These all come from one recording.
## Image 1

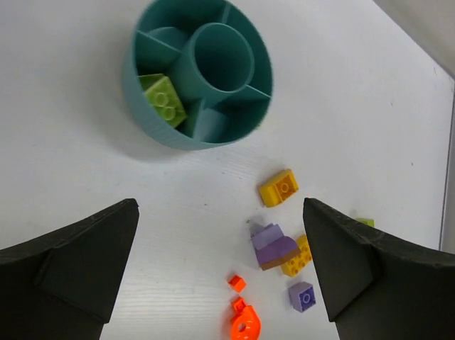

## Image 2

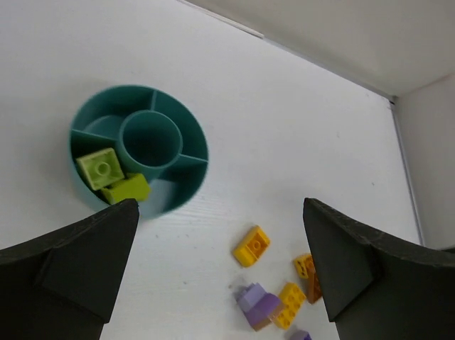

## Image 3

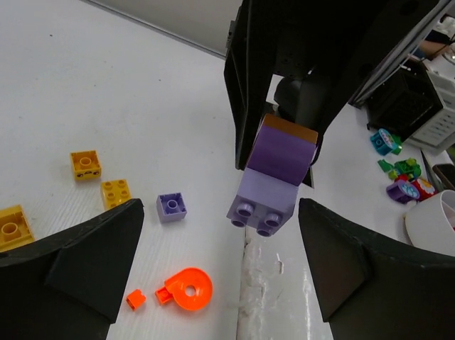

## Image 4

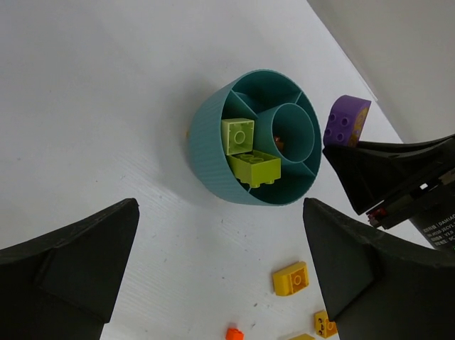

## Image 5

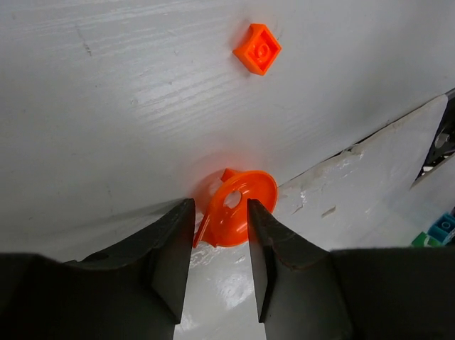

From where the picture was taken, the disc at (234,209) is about 0.158 metres away.
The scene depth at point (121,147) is 0.115 metres.
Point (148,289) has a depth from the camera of 0.068 metres.
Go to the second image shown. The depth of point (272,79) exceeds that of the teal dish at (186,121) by 0.235 metres.
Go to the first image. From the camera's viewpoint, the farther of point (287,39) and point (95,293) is point (287,39).
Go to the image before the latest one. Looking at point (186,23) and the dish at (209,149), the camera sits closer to the dish at (209,149).
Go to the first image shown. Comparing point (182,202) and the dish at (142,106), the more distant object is point (182,202).
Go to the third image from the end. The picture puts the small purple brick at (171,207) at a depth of 0.380 metres.
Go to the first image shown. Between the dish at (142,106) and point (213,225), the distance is 0.183 metres.
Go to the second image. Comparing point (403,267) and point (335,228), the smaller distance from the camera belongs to point (403,267).
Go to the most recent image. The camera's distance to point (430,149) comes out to 0.325 metres.
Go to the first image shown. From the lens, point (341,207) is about 0.494 metres away.
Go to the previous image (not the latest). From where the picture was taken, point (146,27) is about 0.323 metres away.
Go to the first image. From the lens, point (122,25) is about 0.313 metres away.
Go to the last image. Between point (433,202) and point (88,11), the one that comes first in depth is point (88,11).
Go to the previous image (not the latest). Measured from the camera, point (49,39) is 0.267 metres away.
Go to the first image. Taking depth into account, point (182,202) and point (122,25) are 0.217 metres apart.
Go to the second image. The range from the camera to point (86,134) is 0.268 metres.
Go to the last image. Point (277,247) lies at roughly 0.080 metres from the camera.
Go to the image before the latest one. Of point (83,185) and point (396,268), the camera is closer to point (396,268).
